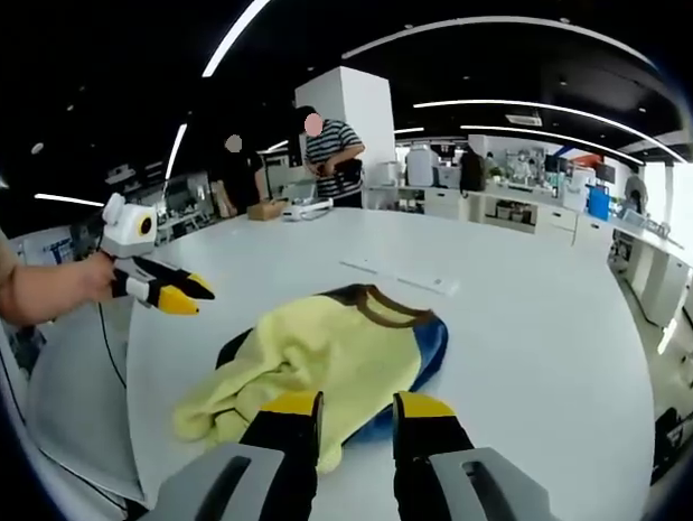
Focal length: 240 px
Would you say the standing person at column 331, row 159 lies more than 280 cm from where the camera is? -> nope
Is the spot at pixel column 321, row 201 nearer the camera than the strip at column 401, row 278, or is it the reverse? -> the strip at column 401, row 278
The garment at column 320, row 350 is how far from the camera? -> 30.7 cm
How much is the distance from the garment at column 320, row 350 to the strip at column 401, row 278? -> 25.2 cm
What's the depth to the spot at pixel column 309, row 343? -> 30.8 cm
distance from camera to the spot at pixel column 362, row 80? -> 259.9 cm
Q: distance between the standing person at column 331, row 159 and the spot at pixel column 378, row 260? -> 120.1 cm
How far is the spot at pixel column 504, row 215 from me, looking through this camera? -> 383.1 cm
